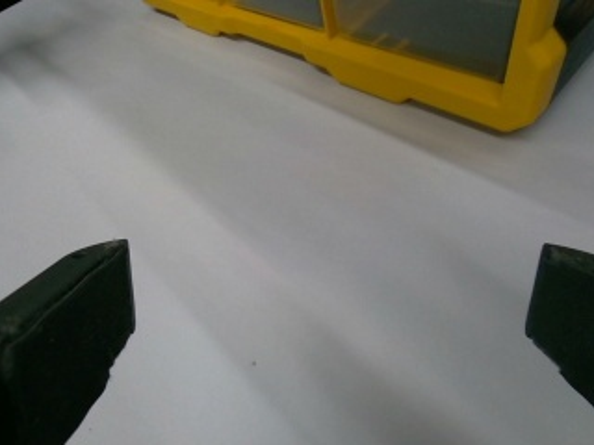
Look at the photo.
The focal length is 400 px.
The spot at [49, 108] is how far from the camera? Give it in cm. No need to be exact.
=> 35
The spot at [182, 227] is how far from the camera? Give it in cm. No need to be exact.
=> 24
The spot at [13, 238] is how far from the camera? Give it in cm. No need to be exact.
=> 26
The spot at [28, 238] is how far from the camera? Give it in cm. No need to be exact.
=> 26
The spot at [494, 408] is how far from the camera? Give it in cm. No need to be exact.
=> 15
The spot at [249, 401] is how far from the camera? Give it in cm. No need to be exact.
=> 17
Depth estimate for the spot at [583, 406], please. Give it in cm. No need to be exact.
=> 14
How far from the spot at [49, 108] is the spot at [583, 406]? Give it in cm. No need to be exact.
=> 41
